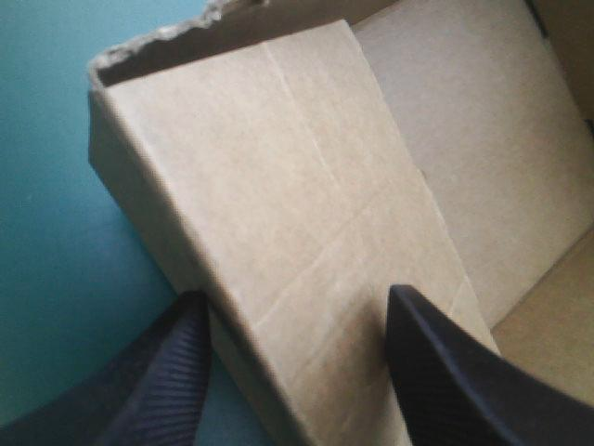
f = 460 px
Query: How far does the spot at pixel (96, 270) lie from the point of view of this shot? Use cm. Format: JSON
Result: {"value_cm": 22.6}
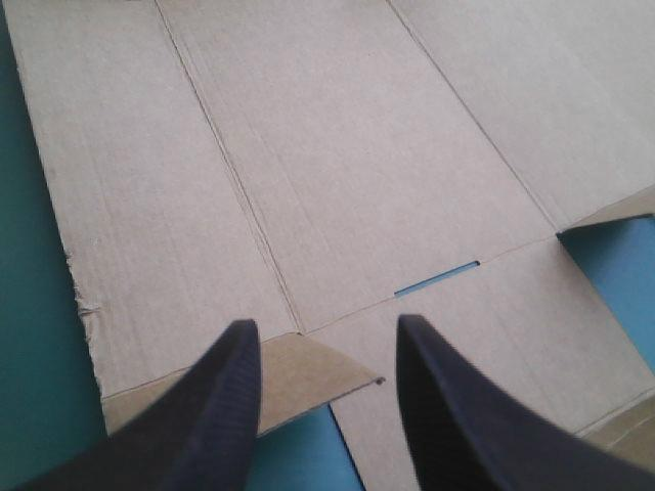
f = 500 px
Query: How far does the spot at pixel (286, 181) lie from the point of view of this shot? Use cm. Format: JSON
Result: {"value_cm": 31.0}
